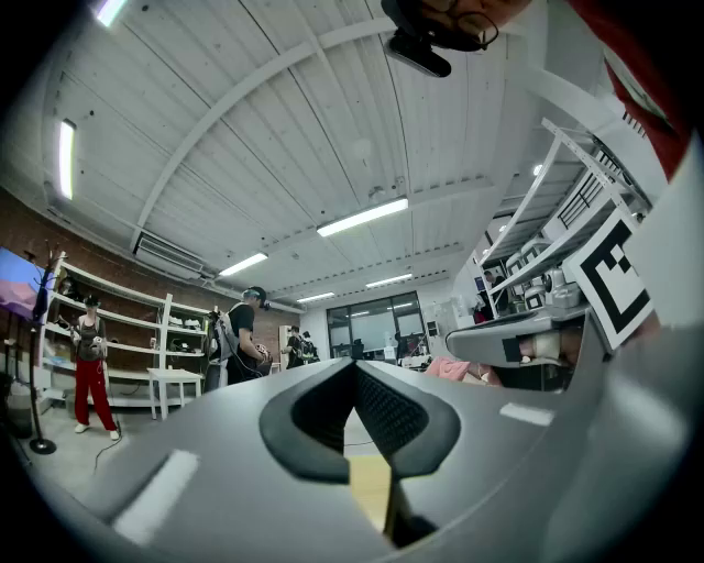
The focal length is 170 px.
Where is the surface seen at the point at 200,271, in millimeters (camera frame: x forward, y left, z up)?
(2623, 2902, 136)

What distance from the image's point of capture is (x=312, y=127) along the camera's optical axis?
1.170 m

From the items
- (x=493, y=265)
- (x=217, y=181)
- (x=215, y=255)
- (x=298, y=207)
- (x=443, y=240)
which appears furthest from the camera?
(x=493, y=265)

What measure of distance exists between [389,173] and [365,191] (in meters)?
0.387

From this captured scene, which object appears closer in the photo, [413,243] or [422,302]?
[413,243]

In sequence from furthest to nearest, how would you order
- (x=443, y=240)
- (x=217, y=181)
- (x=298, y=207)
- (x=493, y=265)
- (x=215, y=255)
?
(x=493, y=265) → (x=443, y=240) → (x=215, y=255) → (x=298, y=207) → (x=217, y=181)

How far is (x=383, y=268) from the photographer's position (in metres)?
4.037

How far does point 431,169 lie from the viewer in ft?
5.556

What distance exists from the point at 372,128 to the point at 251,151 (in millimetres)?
1190

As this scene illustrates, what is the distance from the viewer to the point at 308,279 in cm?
441.0

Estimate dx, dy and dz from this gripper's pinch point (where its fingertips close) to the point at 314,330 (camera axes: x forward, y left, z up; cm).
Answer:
(525.9, 116.1, -171.7)

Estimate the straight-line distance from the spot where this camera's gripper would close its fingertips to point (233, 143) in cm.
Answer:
200.5

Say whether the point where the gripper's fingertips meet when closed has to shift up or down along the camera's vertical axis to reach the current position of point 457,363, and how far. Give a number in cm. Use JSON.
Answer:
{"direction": "down", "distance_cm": 57.9}

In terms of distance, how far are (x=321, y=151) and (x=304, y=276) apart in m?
3.142

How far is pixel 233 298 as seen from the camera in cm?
379.2

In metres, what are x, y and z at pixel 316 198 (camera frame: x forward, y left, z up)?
(1.983, 0.410, 1.022)

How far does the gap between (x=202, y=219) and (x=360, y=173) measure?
2.260 m

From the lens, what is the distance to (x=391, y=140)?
1.352 meters

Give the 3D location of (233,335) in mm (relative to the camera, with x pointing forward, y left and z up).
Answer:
(1181, 956, -485)

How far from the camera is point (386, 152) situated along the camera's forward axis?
4.864 feet

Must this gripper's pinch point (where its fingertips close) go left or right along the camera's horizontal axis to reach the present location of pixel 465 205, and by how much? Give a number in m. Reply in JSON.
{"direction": "right", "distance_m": 1.931}

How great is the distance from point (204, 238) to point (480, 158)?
4.189 meters

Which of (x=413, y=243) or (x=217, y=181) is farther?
(x=413, y=243)

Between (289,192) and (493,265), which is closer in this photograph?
(289,192)

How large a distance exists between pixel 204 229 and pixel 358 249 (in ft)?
8.946

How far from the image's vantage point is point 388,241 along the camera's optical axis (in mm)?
3128

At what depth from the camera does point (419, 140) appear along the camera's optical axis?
1.345m
